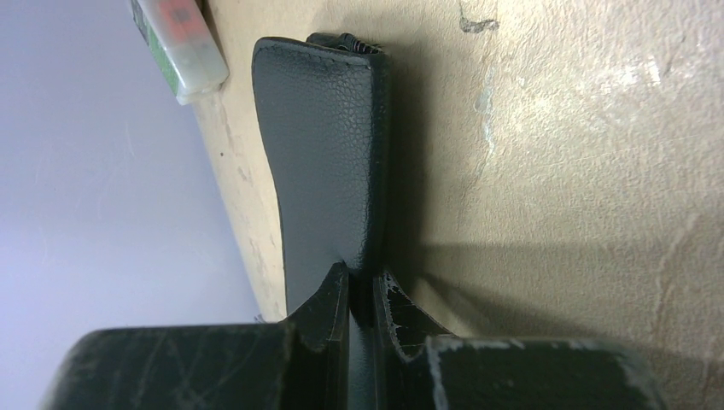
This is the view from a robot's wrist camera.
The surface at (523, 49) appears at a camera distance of 3.3 inches.
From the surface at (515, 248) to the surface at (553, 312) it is 0.8 inches.
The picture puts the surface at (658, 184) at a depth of 2.7 inches.
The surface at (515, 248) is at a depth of 4.1 inches.
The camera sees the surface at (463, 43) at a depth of 3.8 inches.
